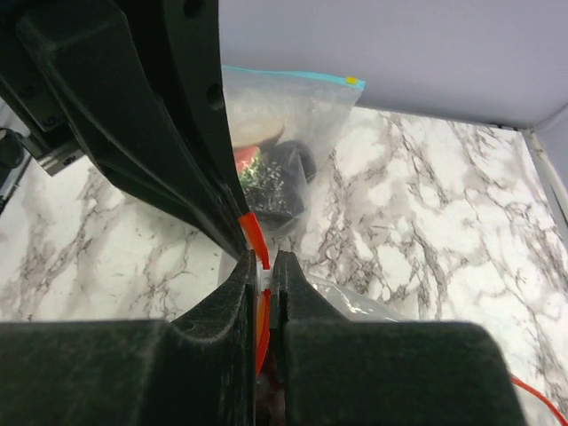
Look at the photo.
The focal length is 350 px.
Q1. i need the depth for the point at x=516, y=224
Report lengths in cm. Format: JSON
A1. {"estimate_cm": 47.7}

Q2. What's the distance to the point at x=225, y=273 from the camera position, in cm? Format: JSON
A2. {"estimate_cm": 38.7}

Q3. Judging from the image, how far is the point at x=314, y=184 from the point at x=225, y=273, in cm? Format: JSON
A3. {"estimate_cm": 16.8}

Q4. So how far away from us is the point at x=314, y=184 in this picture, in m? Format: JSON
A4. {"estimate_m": 0.465}

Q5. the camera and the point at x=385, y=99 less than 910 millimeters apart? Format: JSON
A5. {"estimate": true}

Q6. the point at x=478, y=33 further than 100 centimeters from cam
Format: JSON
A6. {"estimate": false}

